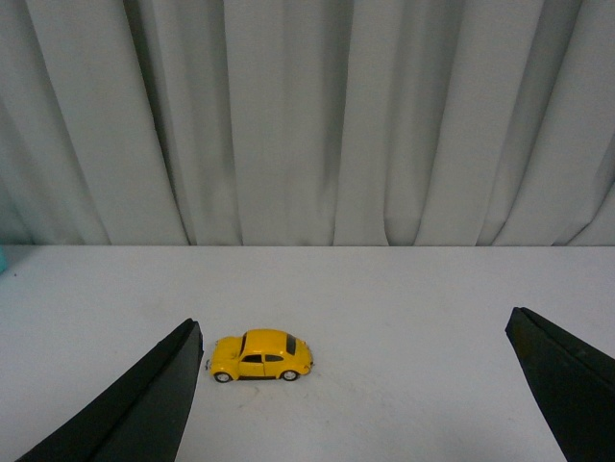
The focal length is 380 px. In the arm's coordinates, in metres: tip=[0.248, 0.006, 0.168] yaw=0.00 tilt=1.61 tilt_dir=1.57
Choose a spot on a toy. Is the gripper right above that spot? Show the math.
Toy: pixel (261, 355)
Spot straight below the gripper: below the image
Offset right in the image ≈ -0.060 m
Offset up in the image ≈ 0.210 m
Image right, in the arm's axes = (cos(yaw), sin(yaw)) = (cos(0.00), sin(0.00)) = (1.000, 0.000)
Image up, in the arm's axes = (-sin(yaw), cos(yaw)) = (0.000, 1.000)
Move = offset right · image right + offset up · image up = -0.060 · (1.000, 0.000) + 0.210 · (0.000, 1.000) = (-0.060, 0.210) m
Target = tip + move = (0.248, 0.006) + (-0.060, 0.210) = (0.188, 0.216) m
Length of the move = √((-0.060)² + 0.210²) = 0.218 m
Lined up (within 0.02 m)? 0.218 ≥ 0.02, so no
